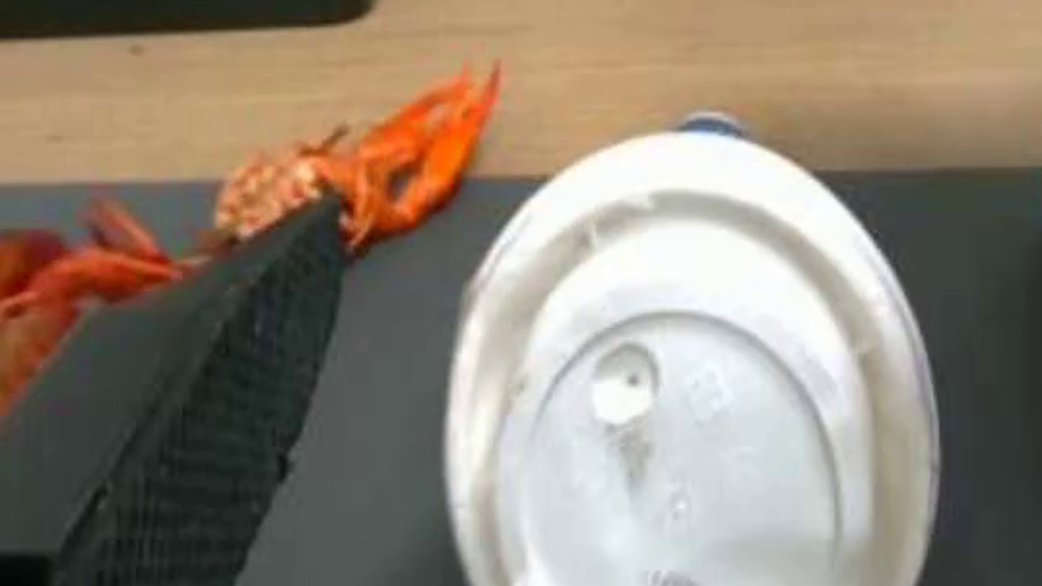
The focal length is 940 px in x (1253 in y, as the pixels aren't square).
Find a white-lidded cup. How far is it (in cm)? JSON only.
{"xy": [695, 427], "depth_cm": 16.1}
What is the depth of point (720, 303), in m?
0.156
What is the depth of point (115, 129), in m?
0.406
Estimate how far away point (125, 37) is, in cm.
49.3
